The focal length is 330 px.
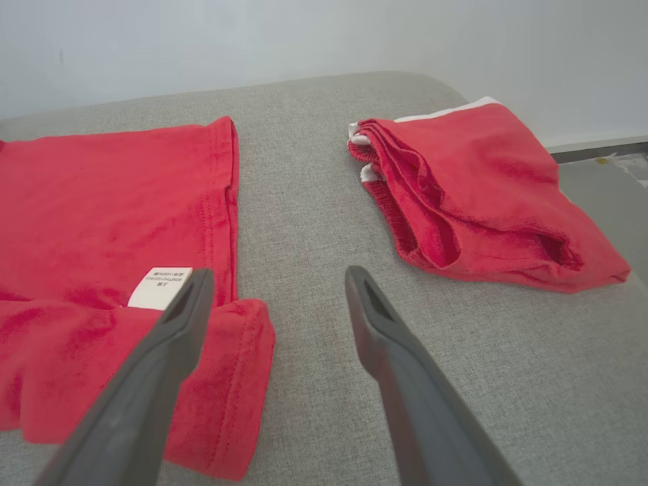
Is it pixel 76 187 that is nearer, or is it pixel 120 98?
pixel 76 187

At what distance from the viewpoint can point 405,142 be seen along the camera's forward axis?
22.1cm

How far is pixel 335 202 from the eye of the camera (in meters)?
0.247

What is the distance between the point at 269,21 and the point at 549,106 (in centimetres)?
61.0

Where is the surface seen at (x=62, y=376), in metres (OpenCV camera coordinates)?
(-0.125, 0.064, 0.141)

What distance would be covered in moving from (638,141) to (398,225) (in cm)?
108.0

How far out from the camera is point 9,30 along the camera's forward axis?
38.1cm

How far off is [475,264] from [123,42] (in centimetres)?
51.4

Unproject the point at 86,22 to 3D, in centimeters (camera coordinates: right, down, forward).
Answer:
(-30.3, -28.3, 40.5)

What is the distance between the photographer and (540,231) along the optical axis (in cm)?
21.1

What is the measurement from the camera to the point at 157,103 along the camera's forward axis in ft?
1.095

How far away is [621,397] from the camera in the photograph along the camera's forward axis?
188 mm

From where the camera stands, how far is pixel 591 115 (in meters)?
0.808

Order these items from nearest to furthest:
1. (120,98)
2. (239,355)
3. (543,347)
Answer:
(239,355)
(543,347)
(120,98)

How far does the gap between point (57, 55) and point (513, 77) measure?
0.749 metres

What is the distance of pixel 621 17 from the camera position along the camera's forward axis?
2.119 feet

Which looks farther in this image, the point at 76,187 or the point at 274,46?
the point at 274,46
